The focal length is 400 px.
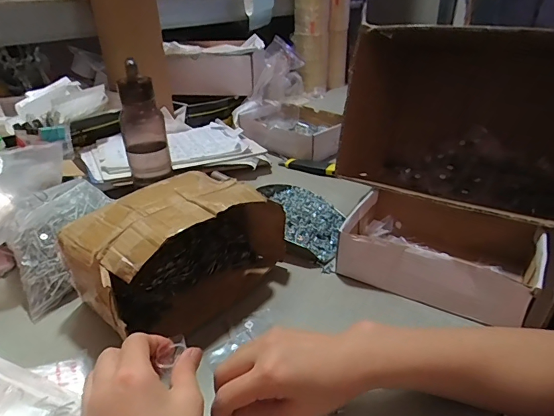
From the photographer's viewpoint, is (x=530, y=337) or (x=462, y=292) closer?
(x=530, y=337)

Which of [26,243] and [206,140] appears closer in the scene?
[26,243]

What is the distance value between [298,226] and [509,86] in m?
0.554

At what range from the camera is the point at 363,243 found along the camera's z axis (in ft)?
1.648

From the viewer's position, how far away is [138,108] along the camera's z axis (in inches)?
23.61

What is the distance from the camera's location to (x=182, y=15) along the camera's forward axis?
1.077m

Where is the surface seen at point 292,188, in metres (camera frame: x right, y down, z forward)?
(0.025, -0.032, 0.663)

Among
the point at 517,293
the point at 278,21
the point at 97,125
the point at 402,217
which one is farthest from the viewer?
the point at 278,21

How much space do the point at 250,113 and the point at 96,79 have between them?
43.0 cm

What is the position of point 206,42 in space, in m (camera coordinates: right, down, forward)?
(-0.203, -0.479, 1.153)

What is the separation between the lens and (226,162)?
79.6cm

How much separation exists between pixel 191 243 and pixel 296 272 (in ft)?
0.486

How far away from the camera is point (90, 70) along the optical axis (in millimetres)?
1028

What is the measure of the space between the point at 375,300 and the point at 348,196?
284mm

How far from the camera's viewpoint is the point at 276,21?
4.118ft

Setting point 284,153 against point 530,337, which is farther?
point 284,153

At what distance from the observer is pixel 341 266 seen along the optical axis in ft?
1.735

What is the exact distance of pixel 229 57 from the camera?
0.972m

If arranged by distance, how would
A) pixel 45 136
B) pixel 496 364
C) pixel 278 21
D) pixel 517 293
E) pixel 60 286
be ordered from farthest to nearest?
pixel 278 21 → pixel 45 136 → pixel 60 286 → pixel 517 293 → pixel 496 364

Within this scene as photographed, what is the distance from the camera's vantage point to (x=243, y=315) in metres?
0.487

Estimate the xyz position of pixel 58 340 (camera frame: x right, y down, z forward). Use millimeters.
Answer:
(-253, 153, 461)

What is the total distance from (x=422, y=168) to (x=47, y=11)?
2.753 feet

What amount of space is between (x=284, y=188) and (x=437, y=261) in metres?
0.286
